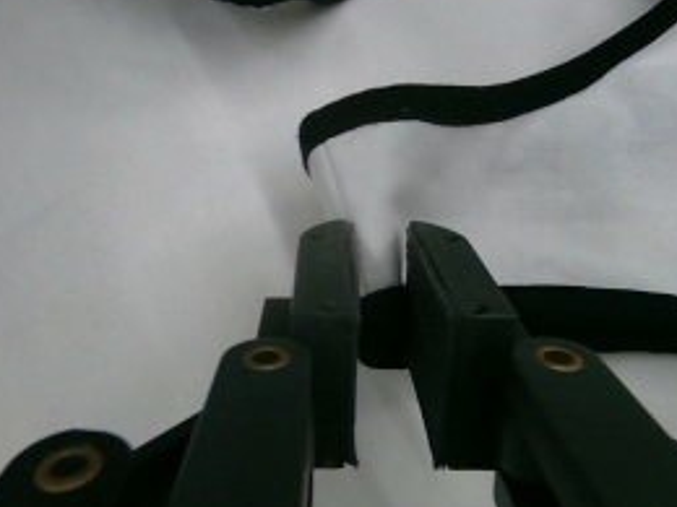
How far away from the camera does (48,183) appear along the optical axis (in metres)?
0.130

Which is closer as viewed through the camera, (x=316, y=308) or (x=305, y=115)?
(x=316, y=308)

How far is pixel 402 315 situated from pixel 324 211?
0.109 feet

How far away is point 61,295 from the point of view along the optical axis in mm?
123

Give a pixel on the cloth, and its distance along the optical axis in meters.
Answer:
(9,152), 0.131 meters

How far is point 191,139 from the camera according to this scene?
0.456 ft

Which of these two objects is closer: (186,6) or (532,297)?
(532,297)

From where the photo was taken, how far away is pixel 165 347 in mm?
123

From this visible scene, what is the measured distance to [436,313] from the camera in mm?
83

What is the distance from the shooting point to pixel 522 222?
0.434 feet

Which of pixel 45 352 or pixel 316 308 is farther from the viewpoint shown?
pixel 45 352

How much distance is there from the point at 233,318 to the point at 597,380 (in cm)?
8.1

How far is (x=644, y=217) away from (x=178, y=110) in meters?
0.118

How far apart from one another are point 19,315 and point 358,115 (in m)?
0.089

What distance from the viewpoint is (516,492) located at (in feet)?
0.240

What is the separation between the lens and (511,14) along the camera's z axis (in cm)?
16.5

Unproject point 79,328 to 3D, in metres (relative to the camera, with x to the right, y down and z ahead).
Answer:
(-0.056, 0.016, 0.122)

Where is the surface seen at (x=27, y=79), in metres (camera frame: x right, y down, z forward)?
(-0.078, -0.044, 0.138)
